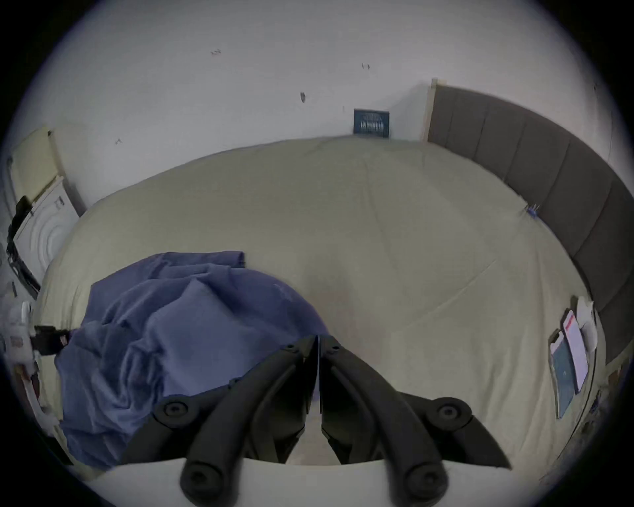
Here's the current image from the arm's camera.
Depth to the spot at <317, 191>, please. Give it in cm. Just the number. 32.7
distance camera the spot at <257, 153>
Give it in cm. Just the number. 55.0
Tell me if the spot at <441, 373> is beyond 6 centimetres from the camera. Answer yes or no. Yes.
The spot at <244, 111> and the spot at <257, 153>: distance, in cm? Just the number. 26.7
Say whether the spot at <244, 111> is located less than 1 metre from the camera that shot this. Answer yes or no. Yes.
